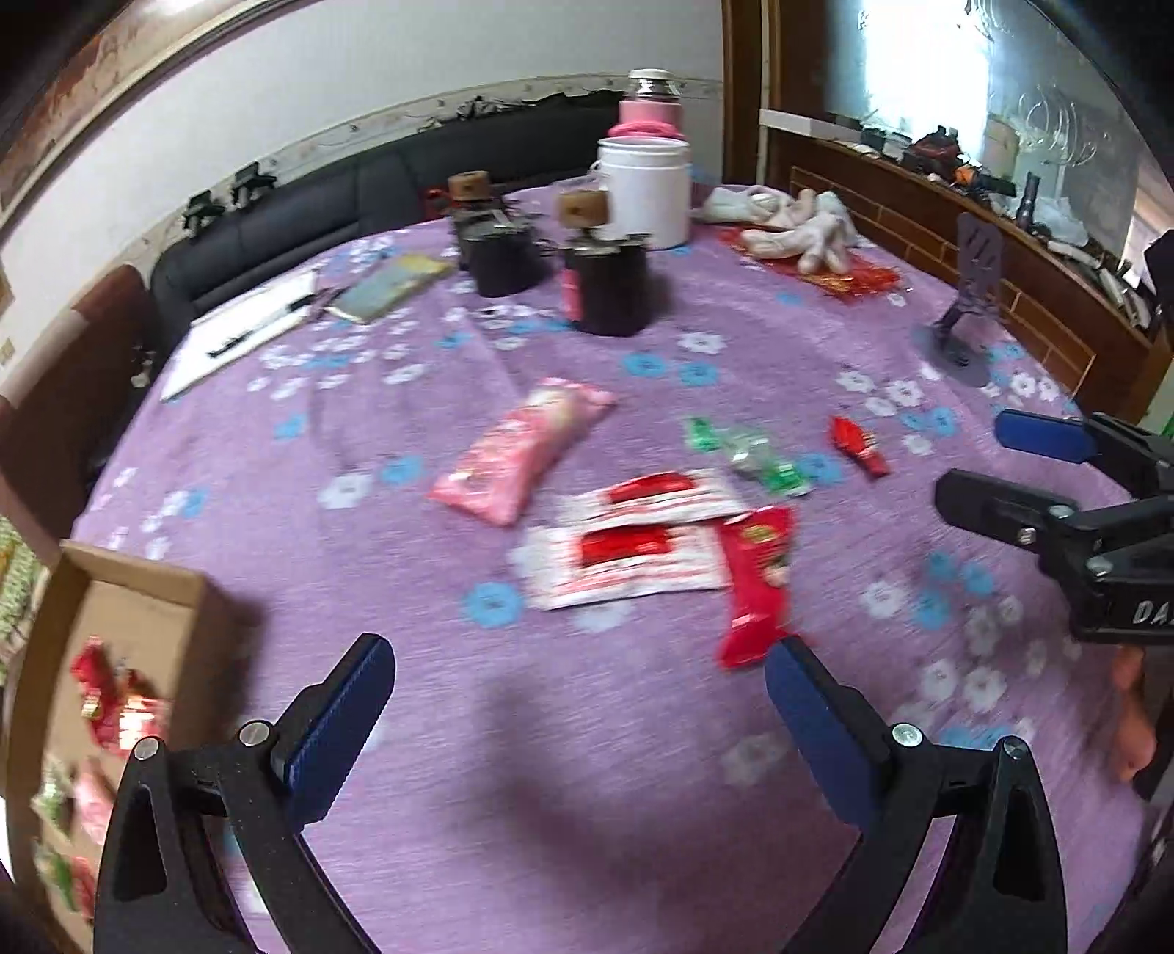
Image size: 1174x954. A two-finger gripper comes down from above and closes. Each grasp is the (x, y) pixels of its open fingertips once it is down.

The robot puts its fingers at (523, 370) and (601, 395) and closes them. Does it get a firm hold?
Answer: No

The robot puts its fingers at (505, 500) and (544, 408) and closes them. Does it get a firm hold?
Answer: No

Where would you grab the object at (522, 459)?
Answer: [[478, 431], [581, 472]]

